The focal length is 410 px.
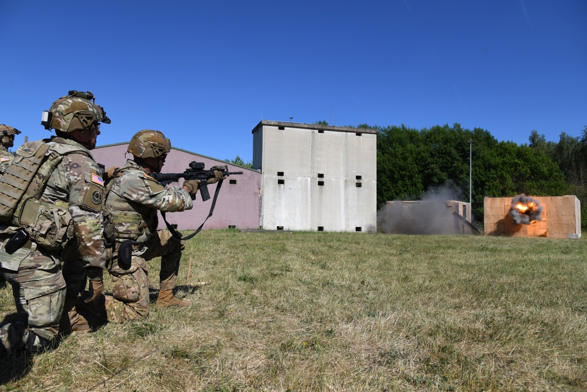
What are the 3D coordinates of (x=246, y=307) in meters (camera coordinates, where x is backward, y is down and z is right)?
(-5.04, 1.37, -0.57)

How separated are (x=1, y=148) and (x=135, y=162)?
2453 mm

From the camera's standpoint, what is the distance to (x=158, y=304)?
502 cm

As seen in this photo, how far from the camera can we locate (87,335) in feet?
12.6

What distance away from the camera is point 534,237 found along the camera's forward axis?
75.8 feet

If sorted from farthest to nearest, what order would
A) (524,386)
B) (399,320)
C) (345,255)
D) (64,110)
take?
(345,255)
(399,320)
(64,110)
(524,386)

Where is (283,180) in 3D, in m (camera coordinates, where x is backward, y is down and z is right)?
(-26.89, -1.04, -0.64)

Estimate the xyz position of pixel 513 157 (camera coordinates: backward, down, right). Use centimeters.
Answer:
(-4356, -406, 2337)

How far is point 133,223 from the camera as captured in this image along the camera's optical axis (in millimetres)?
4438

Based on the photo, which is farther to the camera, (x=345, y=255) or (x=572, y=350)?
(x=345, y=255)

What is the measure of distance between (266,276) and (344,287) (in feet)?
4.91

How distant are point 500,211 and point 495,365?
25767mm

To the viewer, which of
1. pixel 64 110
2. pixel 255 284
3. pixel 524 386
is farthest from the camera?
pixel 255 284

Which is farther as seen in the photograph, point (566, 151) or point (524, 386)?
point (566, 151)

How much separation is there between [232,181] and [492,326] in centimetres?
2237

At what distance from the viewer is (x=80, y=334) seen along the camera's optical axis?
152 inches

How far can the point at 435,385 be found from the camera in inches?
117

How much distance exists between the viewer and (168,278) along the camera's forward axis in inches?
203

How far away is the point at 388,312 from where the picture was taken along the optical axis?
15.4 ft

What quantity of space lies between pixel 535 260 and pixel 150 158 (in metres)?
9.33

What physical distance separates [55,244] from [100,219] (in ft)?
1.29

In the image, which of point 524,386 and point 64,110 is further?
point 64,110

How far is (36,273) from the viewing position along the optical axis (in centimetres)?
316
